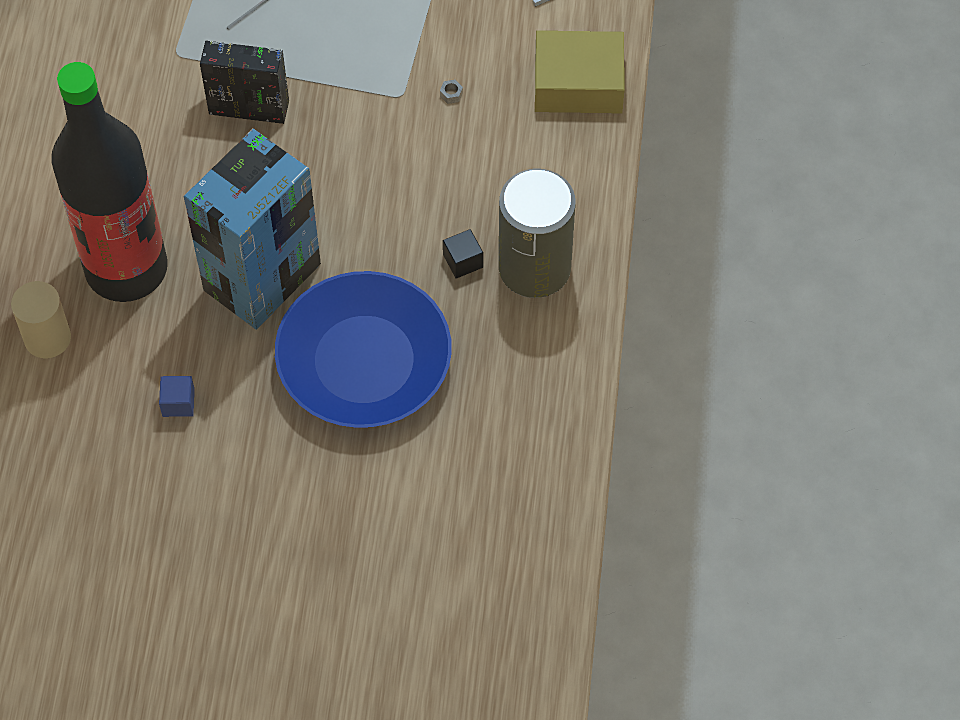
<question>Depth of the box at x=579, y=71 from the viewer?
Options: 222 centimetres | 1013 centimetres | 104 centimetres | 474 centimetres</question>
<answer>222 centimetres</answer>
<question>Give me the range from the camera to the can at x=536, y=232.
Options: 205 centimetres | 53 centimetres | 104 centimetres</question>
<answer>205 centimetres</answer>
<question>What's the depth to the cube at x=176, y=396?
Options: 95 centimetres | 43 centimetres | 208 centimetres | 20 centimetres</question>
<answer>208 centimetres</answer>
<question>Say the depth of pixel x=238, y=171.
Options: 55 centimetres | 106 centimetres | 202 centimetres</question>
<answer>202 centimetres</answer>
<question>What's the range from the camera to pixel x=579, y=220?
Options: 415 centimetres | 219 centimetres | 1494 centimetres | 788 centimetres</question>
<answer>219 centimetres</answer>
<question>checking depth order, pixel x=299, y=172 or pixel x=913, y=345 nearer the camera?
Options: pixel x=913, y=345 | pixel x=299, y=172</question>
<answer>pixel x=299, y=172</answer>
<question>Distance of the can at x=536, y=232 relative to the cube at x=176, y=396?
Options: 98 centimetres | 58 centimetres | 164 centimetres | 34 centimetres</question>
<answer>34 centimetres</answer>
<question>what is distance of pixel x=609, y=96 to the camera
Options: 1026 centimetres | 370 centimetres | 616 centimetres | 222 centimetres</question>
<answer>222 centimetres</answer>
